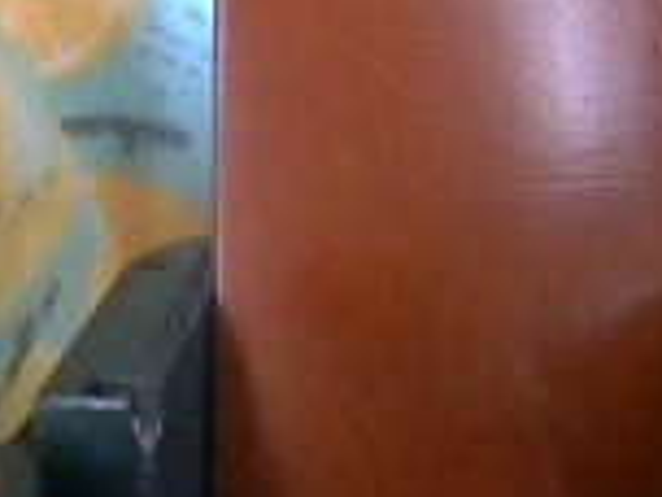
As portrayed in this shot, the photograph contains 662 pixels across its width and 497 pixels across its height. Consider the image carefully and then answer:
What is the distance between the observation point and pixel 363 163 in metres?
0.087

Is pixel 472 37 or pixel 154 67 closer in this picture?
pixel 472 37

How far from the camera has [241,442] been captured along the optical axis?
8.5cm

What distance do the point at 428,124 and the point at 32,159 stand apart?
0.063 m

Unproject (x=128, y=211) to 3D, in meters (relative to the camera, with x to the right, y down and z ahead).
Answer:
(-0.030, -0.005, 0.142)

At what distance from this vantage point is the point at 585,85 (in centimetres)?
8.7

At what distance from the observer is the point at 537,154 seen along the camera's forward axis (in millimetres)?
87

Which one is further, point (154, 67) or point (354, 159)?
point (154, 67)

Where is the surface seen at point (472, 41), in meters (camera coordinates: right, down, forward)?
(0.013, -0.019, 0.088)

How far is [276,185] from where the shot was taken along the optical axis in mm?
87

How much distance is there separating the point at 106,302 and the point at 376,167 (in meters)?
0.027

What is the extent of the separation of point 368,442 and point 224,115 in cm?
3.3

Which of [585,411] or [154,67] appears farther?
[154,67]

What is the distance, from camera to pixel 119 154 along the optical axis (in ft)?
0.470

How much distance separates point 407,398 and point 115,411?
2.8 centimetres

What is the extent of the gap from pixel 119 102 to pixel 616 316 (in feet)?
0.286

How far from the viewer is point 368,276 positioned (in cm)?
8.6

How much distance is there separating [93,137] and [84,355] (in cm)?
7.4

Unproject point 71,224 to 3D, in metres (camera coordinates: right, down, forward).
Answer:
(-0.036, -0.003, 0.133)

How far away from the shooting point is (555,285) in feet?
0.280

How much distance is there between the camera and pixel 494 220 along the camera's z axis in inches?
3.39
